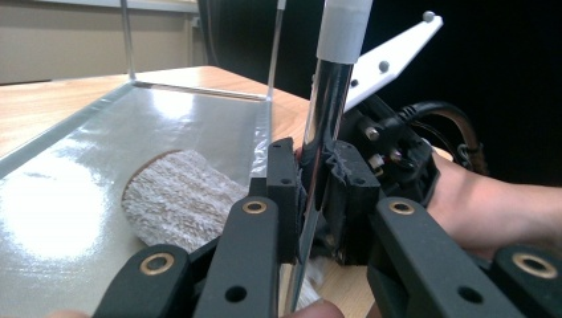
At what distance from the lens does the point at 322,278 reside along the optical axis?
221mm

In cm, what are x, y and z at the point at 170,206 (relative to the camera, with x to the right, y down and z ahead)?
(-8.4, 3.5, 21.7)

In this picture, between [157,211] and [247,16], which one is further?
[247,16]

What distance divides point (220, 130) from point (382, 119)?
30.5 cm

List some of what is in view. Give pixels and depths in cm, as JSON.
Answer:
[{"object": "chrome corner post", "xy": [325, 133], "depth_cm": 9.4}]

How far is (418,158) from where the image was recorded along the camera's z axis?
0.167 m

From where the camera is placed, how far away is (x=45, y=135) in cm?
34.3

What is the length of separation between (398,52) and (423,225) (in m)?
0.118

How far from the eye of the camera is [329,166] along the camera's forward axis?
9.4 cm

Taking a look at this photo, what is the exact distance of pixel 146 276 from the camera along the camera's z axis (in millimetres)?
55

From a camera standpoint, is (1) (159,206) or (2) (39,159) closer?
(1) (159,206)

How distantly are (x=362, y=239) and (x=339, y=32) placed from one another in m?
0.059

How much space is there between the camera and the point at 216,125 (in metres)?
0.435

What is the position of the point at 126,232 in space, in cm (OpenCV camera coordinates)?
(-12.6, 6.0, 23.4)

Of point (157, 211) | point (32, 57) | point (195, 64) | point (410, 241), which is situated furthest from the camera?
point (195, 64)

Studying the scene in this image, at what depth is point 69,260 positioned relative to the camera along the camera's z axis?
0.205 m

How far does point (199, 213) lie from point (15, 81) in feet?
5.208

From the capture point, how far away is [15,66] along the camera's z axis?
1254mm
